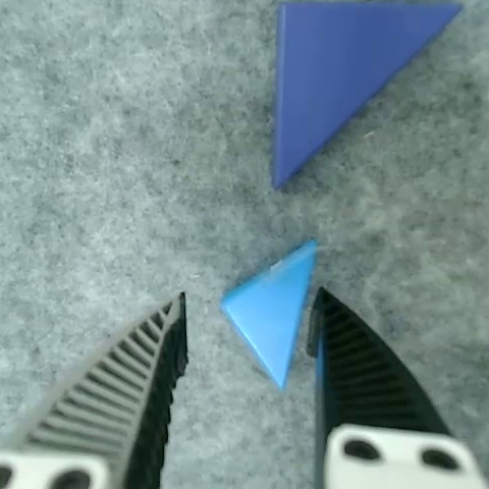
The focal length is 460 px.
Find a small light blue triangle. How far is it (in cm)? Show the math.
Position in the image: (272, 305)
Opposite edges: (224, 297), (300, 315)
Size in pixels = √((300 − 224)² + (315 − 297)²) = 78 px
Real size ≈ 2.4 cm
Depth = focal length × real size ÷ size in pixels = 460 × 2.4 ÷ 78 = 14.2 cm
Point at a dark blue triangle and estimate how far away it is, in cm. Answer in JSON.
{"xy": [337, 70], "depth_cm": 12.4}
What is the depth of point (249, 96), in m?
0.14
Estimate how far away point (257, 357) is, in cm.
14.4
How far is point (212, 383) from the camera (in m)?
0.15
